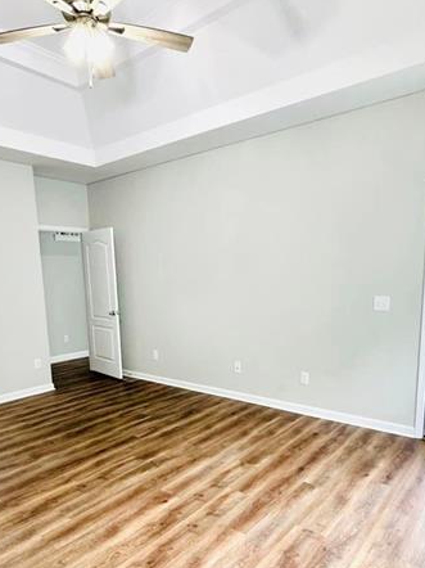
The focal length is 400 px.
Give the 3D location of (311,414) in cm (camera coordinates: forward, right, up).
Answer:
(397, 104, -139)

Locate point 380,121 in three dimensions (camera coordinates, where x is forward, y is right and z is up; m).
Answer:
(3.68, 1.44, 1.34)

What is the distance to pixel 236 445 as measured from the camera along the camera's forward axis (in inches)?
131

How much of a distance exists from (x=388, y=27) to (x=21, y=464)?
14.1 ft

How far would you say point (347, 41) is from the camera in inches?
129

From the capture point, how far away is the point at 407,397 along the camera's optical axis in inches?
135

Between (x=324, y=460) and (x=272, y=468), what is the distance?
17.5 inches

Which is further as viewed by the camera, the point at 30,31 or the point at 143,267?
the point at 143,267

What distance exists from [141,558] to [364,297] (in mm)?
2854

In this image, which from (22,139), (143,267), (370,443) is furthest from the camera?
(143,267)

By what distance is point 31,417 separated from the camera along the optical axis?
417cm

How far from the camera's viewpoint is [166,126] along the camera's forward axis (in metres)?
4.58

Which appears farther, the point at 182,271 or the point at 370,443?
the point at 182,271

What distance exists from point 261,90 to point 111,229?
2.78m

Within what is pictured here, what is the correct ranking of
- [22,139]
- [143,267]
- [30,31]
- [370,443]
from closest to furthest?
1. [30,31]
2. [370,443]
3. [22,139]
4. [143,267]

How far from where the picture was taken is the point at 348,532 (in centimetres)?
211

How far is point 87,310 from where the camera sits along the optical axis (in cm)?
617

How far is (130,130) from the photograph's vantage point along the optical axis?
192 inches

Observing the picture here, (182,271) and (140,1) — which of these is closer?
(140,1)

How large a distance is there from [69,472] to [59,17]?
368cm

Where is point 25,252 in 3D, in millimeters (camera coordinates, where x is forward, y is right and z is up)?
(5092, -2367, 344)

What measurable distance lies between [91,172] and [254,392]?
3.70 metres

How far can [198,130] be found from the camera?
169 inches
